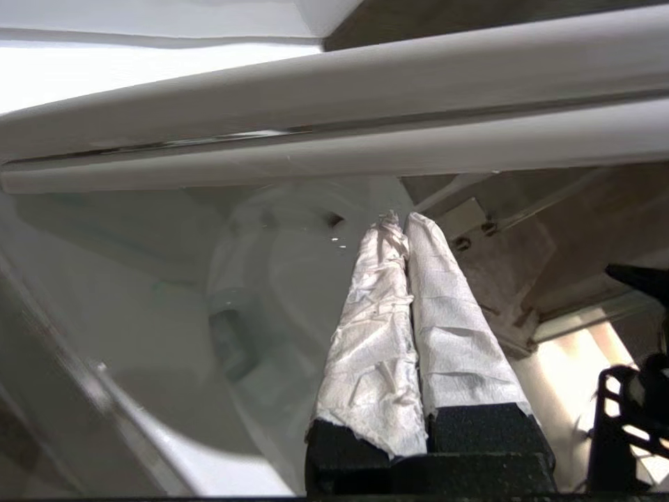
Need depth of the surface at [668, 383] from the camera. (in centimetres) 55.3 centimeters
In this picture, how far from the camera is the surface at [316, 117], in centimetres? 13.8 centimeters
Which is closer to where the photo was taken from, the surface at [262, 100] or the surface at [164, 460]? the surface at [262, 100]
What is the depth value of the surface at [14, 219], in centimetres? 26.9 centimeters
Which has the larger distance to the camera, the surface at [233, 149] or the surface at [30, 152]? the surface at [30, 152]
